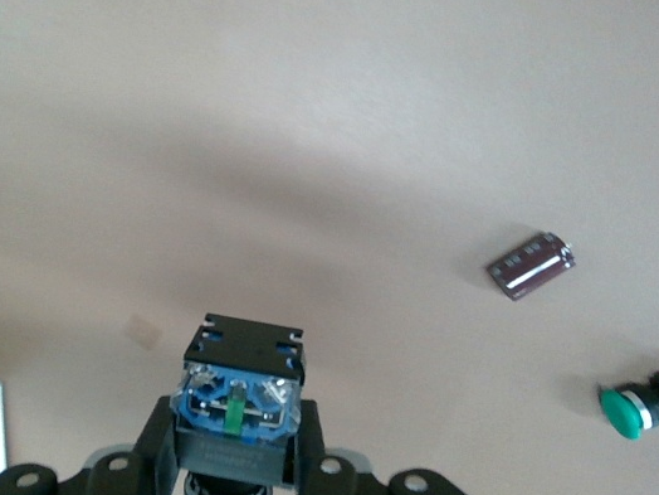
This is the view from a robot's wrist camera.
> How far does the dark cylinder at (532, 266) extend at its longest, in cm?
approx. 5.5 centimetres
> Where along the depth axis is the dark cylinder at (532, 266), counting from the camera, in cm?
approx. 34.9 centimetres
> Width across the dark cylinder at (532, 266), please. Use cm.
approx. 3.2 centimetres
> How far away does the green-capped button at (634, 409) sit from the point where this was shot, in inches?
approx. 14.4 inches
